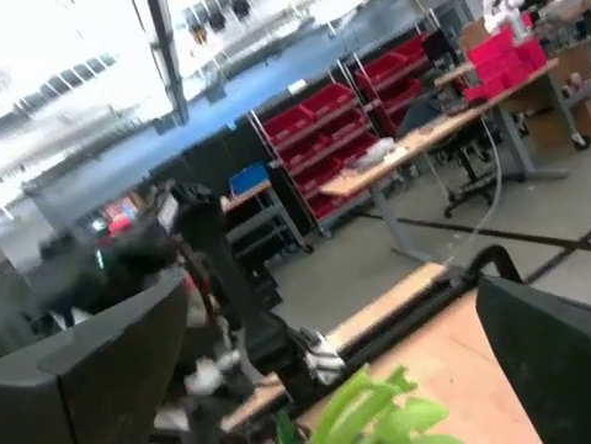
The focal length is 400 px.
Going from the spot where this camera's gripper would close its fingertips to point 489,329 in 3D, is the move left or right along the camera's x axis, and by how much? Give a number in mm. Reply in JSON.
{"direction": "right", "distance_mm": 39}

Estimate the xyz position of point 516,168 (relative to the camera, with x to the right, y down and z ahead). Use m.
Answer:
(1.809, -0.438, 3.256)

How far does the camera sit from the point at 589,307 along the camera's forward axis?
0.526 meters

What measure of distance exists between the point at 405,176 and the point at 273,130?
1.679 metres

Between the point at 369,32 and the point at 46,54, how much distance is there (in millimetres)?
3573

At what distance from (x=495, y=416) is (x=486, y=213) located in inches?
110.48

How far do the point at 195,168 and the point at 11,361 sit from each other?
4678 millimetres

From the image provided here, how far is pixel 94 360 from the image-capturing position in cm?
6.5

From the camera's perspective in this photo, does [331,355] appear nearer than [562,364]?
No

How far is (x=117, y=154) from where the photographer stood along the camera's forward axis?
4.628 metres

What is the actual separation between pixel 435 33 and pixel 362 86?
0.912 m

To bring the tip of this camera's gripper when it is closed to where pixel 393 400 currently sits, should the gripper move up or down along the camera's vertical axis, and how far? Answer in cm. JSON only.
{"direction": "down", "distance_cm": 14.3}

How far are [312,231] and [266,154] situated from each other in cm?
102.3

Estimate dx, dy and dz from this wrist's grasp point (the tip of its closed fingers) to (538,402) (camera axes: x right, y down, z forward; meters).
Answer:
(0.042, 0.019, -0.025)

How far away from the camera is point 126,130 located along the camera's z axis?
4.635 meters

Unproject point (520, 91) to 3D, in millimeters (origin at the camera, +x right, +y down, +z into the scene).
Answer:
(1810, -1047, 3201)

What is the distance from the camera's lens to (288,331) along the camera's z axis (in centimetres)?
66.4

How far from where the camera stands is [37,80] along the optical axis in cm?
355.1

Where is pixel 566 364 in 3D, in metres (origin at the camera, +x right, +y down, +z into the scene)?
(0.052, 0.027, 0.076)

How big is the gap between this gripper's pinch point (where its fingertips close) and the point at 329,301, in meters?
3.087

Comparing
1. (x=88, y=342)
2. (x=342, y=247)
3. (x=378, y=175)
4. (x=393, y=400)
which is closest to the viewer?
(x=88, y=342)

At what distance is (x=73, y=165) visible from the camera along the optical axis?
4565 millimetres

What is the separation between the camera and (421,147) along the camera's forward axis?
263.0 centimetres

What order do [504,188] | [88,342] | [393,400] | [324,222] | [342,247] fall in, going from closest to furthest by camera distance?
[88,342]
[393,400]
[504,188]
[342,247]
[324,222]

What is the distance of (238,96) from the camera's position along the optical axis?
479.6 centimetres

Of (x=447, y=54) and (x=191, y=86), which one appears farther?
(x=191, y=86)

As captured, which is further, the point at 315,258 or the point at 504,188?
the point at 315,258
